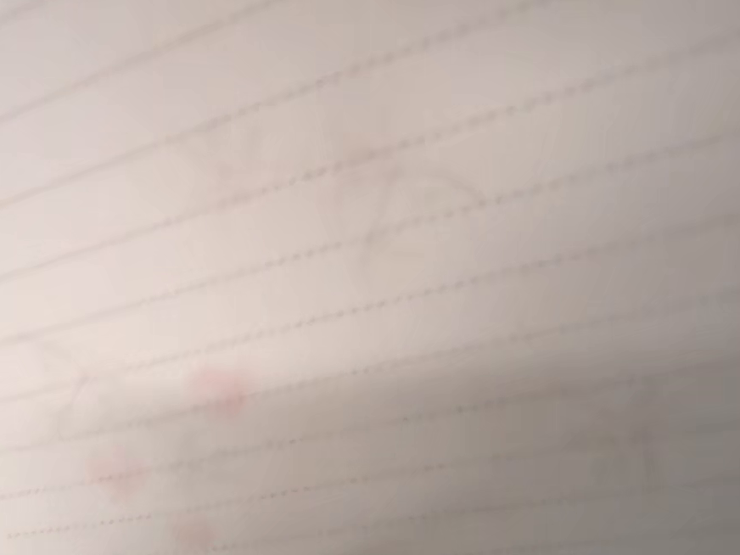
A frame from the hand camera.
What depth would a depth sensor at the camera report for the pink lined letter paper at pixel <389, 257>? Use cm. 8.8cm
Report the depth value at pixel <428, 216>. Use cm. 8.8cm
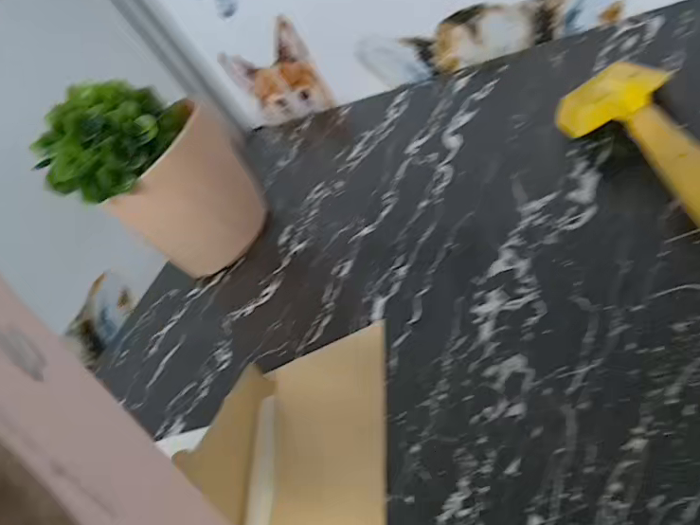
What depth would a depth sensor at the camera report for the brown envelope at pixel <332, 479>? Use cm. 38.1cm
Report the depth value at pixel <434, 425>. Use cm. 36.3cm
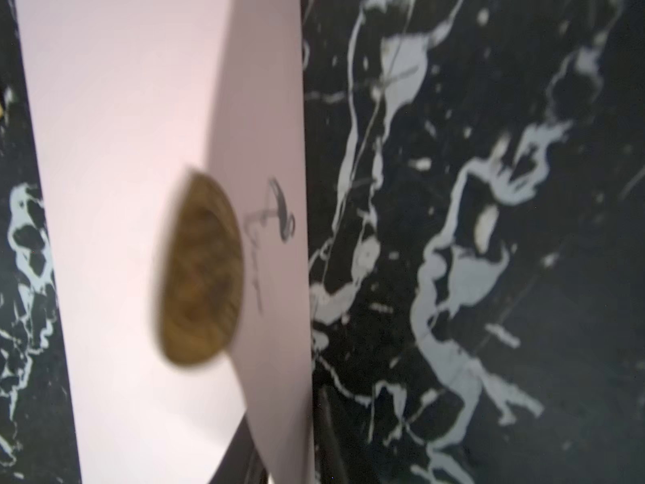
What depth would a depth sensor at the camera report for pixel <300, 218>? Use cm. 9.0cm
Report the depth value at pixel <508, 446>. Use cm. 9.3cm
